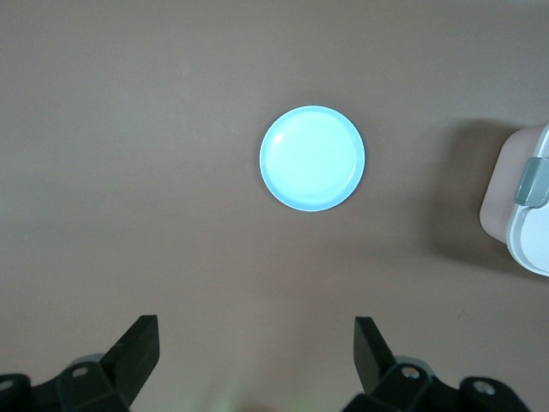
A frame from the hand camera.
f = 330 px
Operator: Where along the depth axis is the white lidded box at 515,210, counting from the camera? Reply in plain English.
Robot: The distance from the camera to the white lidded box at 515,210 is 45.4 cm.
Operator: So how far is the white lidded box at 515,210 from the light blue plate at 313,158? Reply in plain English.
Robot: The vector from the white lidded box at 515,210 to the light blue plate at 313,158 has a length of 31.4 cm.
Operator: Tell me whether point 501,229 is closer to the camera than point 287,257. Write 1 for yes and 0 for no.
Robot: 1
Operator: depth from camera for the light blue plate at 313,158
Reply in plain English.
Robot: The depth of the light blue plate at 313,158 is 59.9 cm.
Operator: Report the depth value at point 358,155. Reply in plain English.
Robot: The distance from the camera to point 358,155 is 58.6 cm.
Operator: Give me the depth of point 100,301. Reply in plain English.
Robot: Point 100,301 appears at a camera distance of 68.8 cm.
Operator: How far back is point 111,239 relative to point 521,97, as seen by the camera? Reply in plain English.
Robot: The difference in camera distance, point 111,239 minus point 521,97, is 10.1 cm.
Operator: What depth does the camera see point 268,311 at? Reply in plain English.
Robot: Point 268,311 has a depth from the camera of 66.3 cm.
